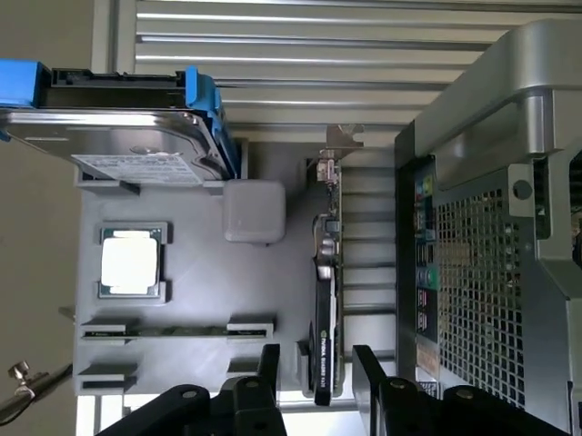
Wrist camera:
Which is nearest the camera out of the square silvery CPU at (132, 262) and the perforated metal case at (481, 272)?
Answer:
the perforated metal case
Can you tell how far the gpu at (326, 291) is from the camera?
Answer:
22.1 cm
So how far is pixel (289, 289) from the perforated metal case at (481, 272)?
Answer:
14.8 cm
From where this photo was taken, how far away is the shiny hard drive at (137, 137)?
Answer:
17.4 cm
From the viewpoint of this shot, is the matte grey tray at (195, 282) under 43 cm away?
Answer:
yes
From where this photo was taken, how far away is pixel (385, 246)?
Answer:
31.0 cm
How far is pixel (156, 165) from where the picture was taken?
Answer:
22.5 cm
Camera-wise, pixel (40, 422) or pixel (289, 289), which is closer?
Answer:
pixel (289, 289)
